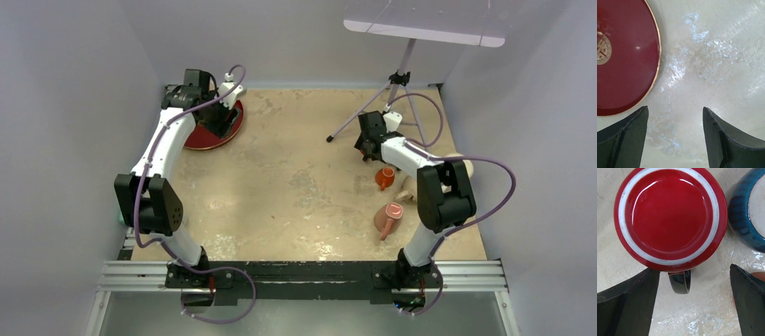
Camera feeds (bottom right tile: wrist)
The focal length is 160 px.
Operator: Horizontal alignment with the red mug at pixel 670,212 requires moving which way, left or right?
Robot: Left, that's it.
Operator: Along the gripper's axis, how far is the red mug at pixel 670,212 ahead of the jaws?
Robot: Estimated 1.2 cm.
